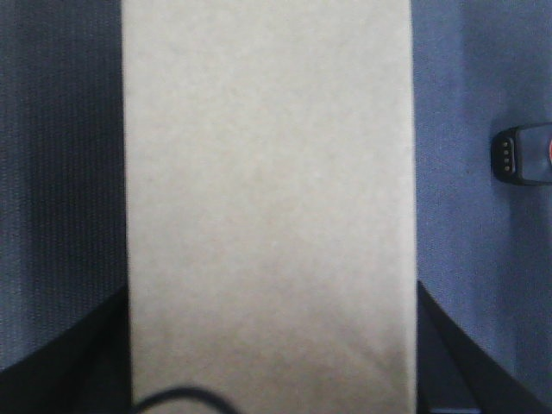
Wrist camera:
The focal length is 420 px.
Looking from the camera, how much further away is pixel (33, 317) than pixel (262, 35) in cm? Reply in plain English.
That's about 12.4 centimetres.
I need to know which is nearer the camera, pixel (38, 66) or pixel (250, 303). Reply in plain English.
Pixel (250, 303) is closest.
Which has the larger distance to the camera, pixel (384, 332) or pixel (445, 267)? Reply in plain English.
Pixel (445, 267) is the more distant one.
